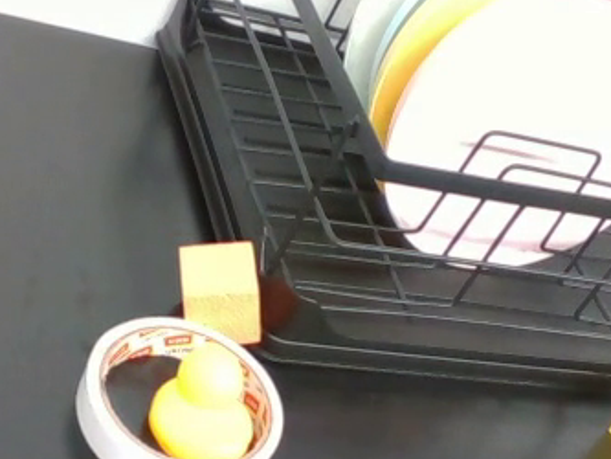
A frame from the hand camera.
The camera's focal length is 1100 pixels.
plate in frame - Yes
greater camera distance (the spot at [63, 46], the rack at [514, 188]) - The spot at [63, 46]
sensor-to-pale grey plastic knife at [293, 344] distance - Not in frame
